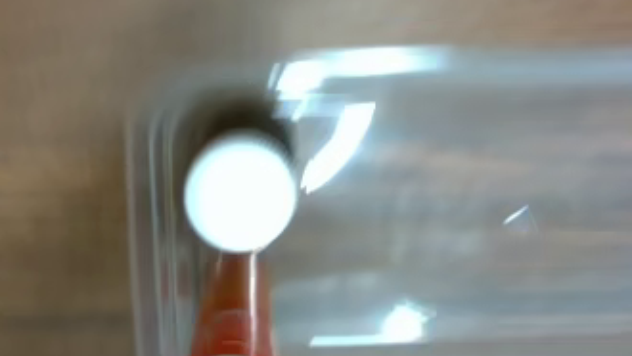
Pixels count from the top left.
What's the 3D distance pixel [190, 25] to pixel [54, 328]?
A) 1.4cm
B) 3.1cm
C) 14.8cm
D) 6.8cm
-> C
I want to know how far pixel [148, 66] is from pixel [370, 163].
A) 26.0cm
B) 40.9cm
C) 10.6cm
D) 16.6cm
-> C
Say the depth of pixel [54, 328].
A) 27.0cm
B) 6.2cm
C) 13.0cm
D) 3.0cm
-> A
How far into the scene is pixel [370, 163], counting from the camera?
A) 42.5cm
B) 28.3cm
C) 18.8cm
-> B
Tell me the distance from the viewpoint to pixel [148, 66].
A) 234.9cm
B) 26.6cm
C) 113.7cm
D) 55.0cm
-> B
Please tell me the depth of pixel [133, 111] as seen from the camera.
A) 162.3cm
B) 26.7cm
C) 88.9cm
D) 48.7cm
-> B
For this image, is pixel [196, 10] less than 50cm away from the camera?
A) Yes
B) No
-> A
